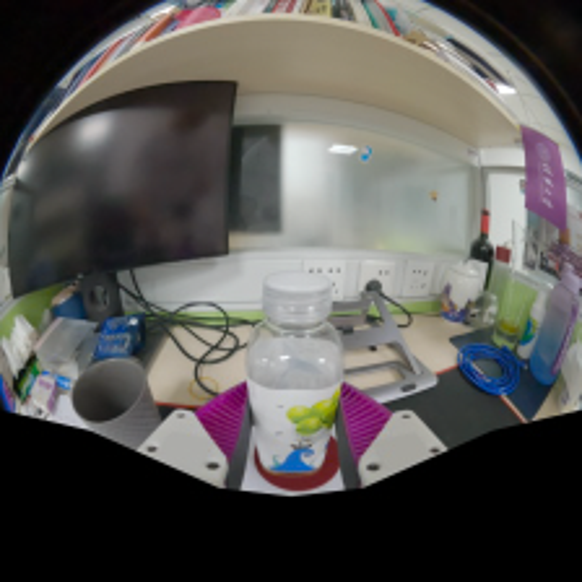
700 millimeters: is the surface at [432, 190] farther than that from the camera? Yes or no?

no

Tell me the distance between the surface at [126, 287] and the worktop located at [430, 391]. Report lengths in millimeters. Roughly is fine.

Roughly 577 millimeters in a straight line.

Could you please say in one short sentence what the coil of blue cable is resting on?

The coil of blue cable is resting on a dark mat on the desk.

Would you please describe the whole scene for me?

This is a wide, fisheye view of a cluttered office desk with a large dark monitor on the left and a shelf of books overhead. Cables, a grey cup, a metal stand and various bottles are spread across the desk, with power sockets along the wall behind. In the foreground, a clear bottle with a white lid and a green and blue design sits between the purple ridged fingers of a gripper.

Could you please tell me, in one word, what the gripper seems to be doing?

Grasping

